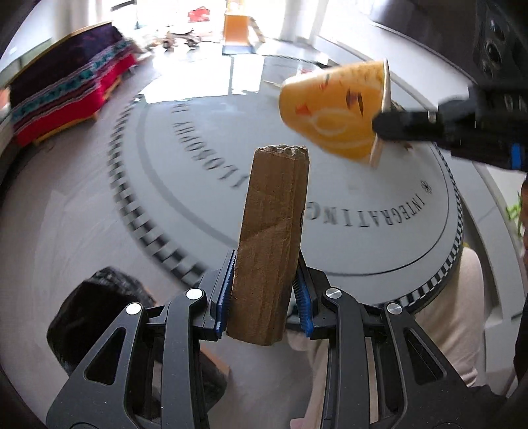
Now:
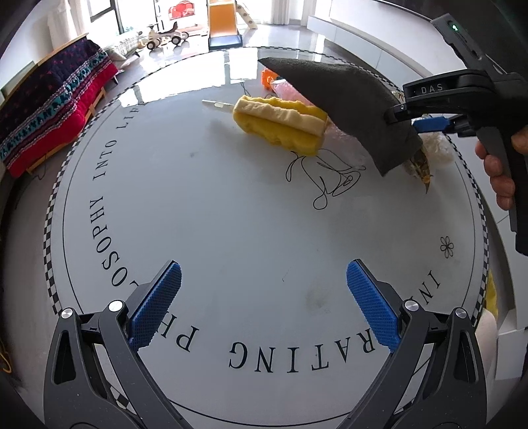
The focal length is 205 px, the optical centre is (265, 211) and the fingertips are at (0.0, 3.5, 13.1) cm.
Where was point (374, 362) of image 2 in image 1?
[395, 232]
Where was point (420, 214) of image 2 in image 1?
[404, 164]
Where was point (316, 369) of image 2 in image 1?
[362, 226]
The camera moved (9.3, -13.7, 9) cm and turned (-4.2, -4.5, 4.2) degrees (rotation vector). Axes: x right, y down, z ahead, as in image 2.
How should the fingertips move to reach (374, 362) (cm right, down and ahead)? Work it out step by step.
Match in image 1: (395, 232)
Lens distortion: too large to triangulate
Depth by eye ≈ 12.6 cm
Right of the camera ≈ 9.8 cm
Down from the camera ≈ 13.6 cm
From the fingertips = (right, down, depth) - fingertips = (9.8, 13.6, 12.6) - (0.0, 3.5, 13.1) = (9.8, 10.1, -0.5) cm
Is that point where the fingertips would close? no
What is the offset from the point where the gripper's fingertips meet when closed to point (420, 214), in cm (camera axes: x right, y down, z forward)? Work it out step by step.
Match in image 1: (404, 164)
Lens distortion: too large to triangulate
Depth by eye ≈ 20.0 cm
Right of the camera ≈ 19.3 cm
Down from the camera ≈ 0.4 cm
From the fingertips = (right, down, depth) - fingertips = (19.3, 0.4, 20.0) - (0.0, 3.5, 13.1) = (19.3, -3.1, 6.9) cm
Is that point where the fingertips would close? no
